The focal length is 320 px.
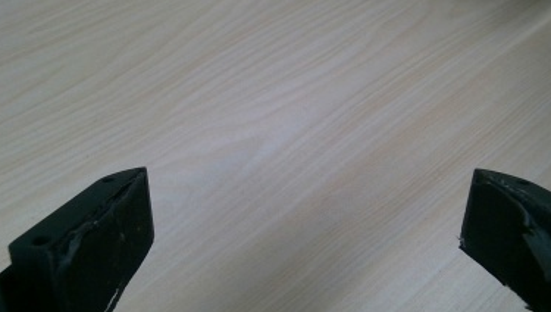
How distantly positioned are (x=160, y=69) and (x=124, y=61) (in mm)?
30

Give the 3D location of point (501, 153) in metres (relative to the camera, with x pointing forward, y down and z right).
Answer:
(0.219, -0.002, 0.157)

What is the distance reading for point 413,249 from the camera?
0.622 ft

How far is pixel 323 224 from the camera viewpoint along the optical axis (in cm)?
19.5

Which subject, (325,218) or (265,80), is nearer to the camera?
(325,218)

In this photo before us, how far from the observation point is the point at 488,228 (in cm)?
8.0

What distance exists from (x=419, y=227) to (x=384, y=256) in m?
0.030

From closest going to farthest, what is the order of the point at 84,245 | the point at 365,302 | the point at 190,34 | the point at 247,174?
the point at 84,245 < the point at 365,302 < the point at 247,174 < the point at 190,34

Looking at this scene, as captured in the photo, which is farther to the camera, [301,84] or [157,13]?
[157,13]

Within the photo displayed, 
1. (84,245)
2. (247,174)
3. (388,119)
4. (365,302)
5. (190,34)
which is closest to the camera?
(84,245)

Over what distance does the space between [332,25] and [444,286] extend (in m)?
0.209

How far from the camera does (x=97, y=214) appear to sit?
0.224 feet

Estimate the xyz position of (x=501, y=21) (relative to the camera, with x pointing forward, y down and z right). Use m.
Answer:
(0.274, -0.116, 0.196)

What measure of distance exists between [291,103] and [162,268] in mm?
138

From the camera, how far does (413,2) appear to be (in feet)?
0.922

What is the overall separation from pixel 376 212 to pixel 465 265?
5.9 cm

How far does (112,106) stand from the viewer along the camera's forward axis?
0.228 m

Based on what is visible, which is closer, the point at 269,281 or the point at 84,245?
the point at 84,245

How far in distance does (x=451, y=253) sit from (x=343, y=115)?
0.369 feet

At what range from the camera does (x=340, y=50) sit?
0.255 m

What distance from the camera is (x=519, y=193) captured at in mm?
71

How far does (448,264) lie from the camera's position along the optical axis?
7.34 inches

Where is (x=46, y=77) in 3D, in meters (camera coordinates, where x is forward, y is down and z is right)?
(0.237, -0.058, -0.170)
